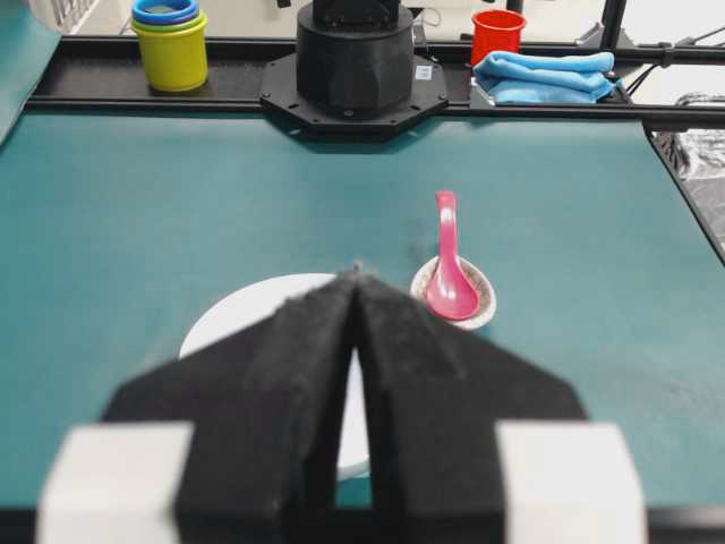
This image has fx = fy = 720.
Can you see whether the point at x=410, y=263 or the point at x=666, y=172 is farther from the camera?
The point at x=666, y=172 is further.
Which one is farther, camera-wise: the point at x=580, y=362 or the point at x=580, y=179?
the point at x=580, y=179
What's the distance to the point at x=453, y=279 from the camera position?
The camera is 544 mm from the point at x=453, y=279.
